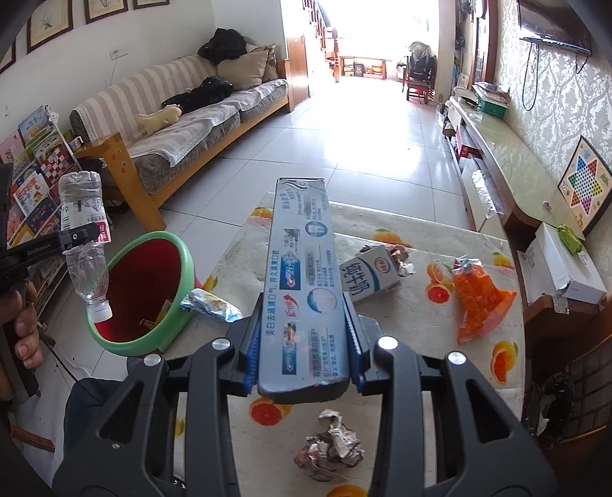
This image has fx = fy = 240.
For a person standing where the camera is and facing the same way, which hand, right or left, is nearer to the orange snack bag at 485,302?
Right.

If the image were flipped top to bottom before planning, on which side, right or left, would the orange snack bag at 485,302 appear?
Right.

